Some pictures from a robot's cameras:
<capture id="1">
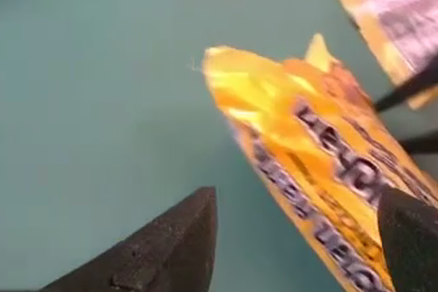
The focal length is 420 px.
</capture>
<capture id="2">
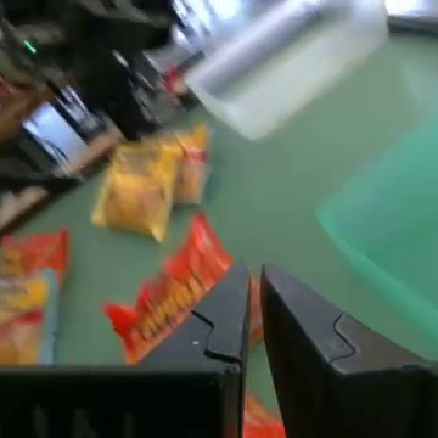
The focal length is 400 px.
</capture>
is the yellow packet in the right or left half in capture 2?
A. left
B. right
A
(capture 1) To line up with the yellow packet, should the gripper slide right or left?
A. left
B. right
B
